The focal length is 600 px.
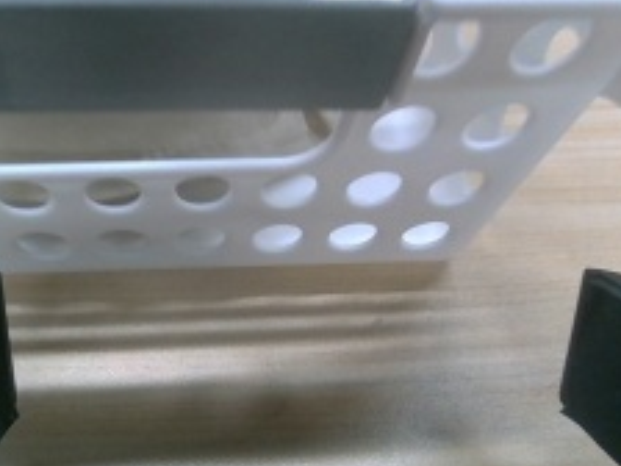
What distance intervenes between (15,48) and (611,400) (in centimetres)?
8.6

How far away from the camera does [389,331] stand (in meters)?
0.12

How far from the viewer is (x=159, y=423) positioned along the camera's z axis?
104mm

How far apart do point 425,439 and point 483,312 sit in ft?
0.10

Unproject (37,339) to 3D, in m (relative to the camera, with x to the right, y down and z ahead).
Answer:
(-0.052, 0.020, 0.108)

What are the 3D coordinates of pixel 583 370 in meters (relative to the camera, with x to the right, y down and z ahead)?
(0.039, 0.020, 0.092)

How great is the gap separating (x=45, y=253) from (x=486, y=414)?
87 mm

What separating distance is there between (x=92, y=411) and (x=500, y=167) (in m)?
0.08

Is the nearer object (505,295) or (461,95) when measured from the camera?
(461,95)

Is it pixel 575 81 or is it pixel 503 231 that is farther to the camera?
pixel 503 231

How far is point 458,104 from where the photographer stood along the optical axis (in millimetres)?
86

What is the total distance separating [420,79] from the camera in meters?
0.08

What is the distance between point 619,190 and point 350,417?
0.303 ft

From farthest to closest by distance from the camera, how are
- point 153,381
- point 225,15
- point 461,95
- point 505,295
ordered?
point 505,295 > point 153,381 > point 461,95 > point 225,15

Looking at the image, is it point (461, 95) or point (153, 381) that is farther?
point (153, 381)

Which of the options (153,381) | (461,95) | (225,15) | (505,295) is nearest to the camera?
(225,15)

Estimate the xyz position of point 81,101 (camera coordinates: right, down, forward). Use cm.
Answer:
(-2.3, -1.3, 5.9)

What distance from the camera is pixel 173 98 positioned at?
0.06 metres

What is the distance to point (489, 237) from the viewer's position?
14.1cm

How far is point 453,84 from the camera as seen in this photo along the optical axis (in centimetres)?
8.2

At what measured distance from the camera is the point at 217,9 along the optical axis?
2.10 inches

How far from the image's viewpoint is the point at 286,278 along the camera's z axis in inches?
4.94

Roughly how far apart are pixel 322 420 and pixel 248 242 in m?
0.04
